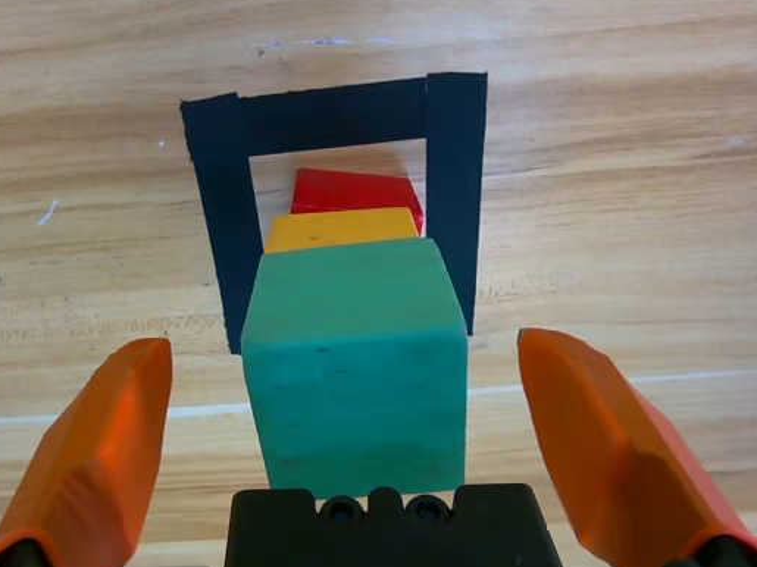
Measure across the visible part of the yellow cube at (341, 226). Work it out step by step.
Real span ~ 4.1 cm
Endpoints: (269, 235), (412, 219)
Span in pixels = sqrt((412 - 269)**2 + (235 - 219)**2) = 144 px
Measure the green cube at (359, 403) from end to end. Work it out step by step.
Real span ~ 5.4 cm
Endpoints: (346, 245), (367, 493)
Span in pixels = sqrt((367 - 346)**2 + (493 - 245)**2) = 249 px
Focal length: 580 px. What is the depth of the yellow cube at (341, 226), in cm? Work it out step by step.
Depth = focal length * real span / span in pixels = 580 * 4.1 / 144 = 16.5 cm
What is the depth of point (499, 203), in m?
0.210
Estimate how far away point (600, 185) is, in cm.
20.6
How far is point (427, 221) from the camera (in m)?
0.214
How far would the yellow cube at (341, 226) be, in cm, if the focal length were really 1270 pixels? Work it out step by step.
Depth = focal length * real span / span in pixels = 1270 * 4.1 / 144 = 36.2 cm
